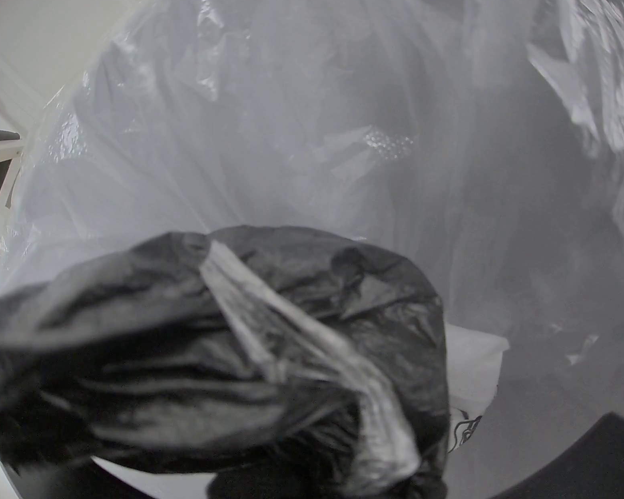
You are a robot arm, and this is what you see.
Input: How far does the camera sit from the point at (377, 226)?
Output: 21.1 centimetres
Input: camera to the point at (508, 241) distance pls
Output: 16.2 centimetres
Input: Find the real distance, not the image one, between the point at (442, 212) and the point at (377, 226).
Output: 7.4 centimetres
